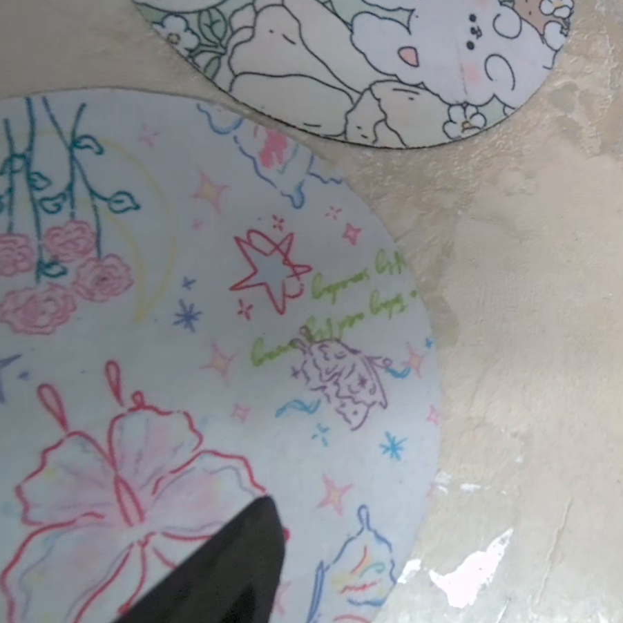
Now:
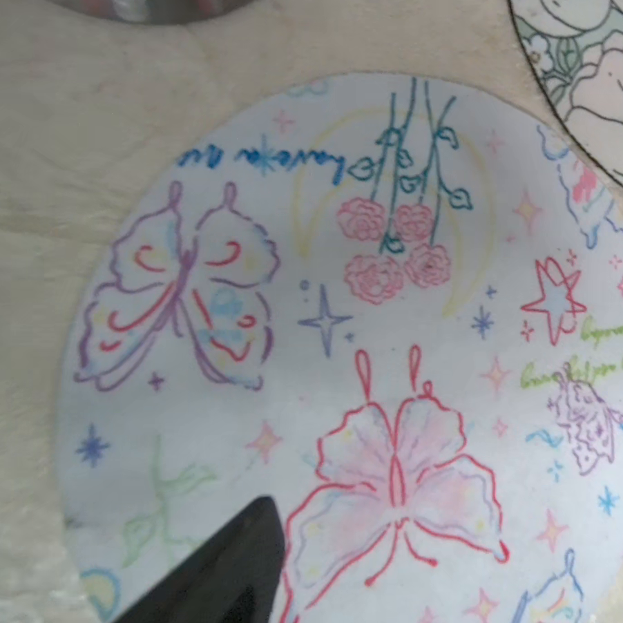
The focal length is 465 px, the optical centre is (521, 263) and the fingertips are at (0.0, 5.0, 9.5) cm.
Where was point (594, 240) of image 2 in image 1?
[301, 199]
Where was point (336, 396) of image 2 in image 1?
[24, 438]
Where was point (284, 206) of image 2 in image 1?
out of view
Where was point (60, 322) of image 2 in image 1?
out of view
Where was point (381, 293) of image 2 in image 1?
[51, 322]
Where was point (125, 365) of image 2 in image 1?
out of view
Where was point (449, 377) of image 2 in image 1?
[162, 381]
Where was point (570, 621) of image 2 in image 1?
[383, 575]
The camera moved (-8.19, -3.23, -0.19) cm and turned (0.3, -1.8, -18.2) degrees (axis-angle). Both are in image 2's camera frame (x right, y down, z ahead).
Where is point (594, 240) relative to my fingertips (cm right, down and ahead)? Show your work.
In image 1: (301, 199)
Lens distortion: small
Corrected for the turn = (301, 199) rotated by (-0.3, 1.8, 18.2) degrees = (349, 140)
Shift in x = 349 − 594 = -245 px
Pixels from centre = 349 − 521 = -172 px
Depth = (focal length × move right − pixels from centre × move ahead) / shift = (465 × (-8.19) − (-172) × (-0.19)) / (-245) = (-3808.35 − 32.68) / (-245) = -3841.03 / (-245) = 15.7 cm
Right of the camera = (x − centre x) × depth / focal length = (594 − 521) × 15.7 / 465 = 2.5 cm
Down from the camera = (y − centre y) × depth / focal length = (240 − 263) × 15.7 / 465 = -0.8 cm
From the fingertips = (right, down, depth) − fingertips = (2.5, -0.8, 15.7) − (0.0, 5.0, 9.5) = (2.5, -5.8, 6.2) cm
Is that point where the fingertips would close? no
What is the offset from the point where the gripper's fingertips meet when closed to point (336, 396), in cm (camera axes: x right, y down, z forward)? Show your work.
In image 1: (24, 438)
Lens distortion: small
Corrected for the turn = (24, 438) rotated by (-0.3, 1.8, 18.2) degrees = (25, 278)
Shift in x = 25 − 336 = -311 px
Pixels from centre = 25 − 521 = -496 px
Depth = (focal length × move right − pixels from centre × move ahead) / shift = (465 × (-8.19) − (-496) × (-0.19)) / (-311) = (-3808.35 − 94.24) / (-311) = -3902.59 / (-311) = 12.5 cm
Right of the camera ≈ -5.0 cm
Down from the camera ≈ 3.3 cm
From the fingertips = (right, down, depth) − fingertips = (-5.0, 3.3, 12.5) − (0.0, 5.0, 9.5) = (-5.0, -1.7, 3.0) cm
Is that point where the fingertips would close? no
